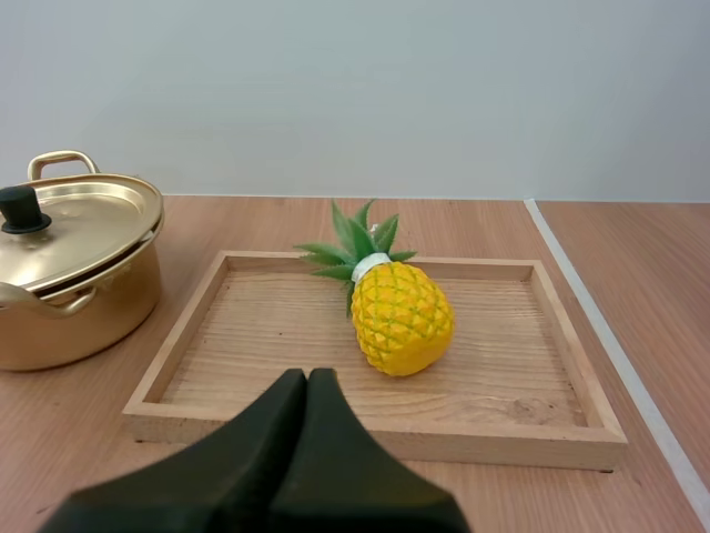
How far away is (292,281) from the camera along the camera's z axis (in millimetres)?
344

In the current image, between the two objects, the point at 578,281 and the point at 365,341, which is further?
the point at 578,281

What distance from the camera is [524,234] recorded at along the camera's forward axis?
1.349ft

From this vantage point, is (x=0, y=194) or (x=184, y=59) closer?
(x=0, y=194)

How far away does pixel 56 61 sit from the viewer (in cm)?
41.4

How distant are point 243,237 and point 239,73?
0.16 meters

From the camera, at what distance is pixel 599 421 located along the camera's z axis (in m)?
0.22

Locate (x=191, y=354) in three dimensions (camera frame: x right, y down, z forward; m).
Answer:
(-0.109, 0.056, 0.282)

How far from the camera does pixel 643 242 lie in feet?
1.30

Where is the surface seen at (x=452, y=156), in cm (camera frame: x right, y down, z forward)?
(9.6, -11.7, 44.4)

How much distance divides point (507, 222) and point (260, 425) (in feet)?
1.30

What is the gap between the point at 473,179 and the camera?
1.500 feet

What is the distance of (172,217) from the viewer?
17.87 inches

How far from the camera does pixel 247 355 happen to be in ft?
0.92

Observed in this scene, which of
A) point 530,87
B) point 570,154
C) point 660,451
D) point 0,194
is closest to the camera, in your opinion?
point 660,451

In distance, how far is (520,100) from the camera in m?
0.41

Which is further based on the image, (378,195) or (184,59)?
(378,195)

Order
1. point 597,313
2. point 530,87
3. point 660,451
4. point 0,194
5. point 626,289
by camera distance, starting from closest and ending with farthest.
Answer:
point 660,451
point 0,194
point 597,313
point 626,289
point 530,87

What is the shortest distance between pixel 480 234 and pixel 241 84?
272mm

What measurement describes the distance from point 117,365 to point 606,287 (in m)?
0.37

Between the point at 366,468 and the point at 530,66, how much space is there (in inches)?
16.51

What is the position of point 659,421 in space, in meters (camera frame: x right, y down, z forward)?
(0.172, 0.087, 0.244)

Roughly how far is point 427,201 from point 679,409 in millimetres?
291
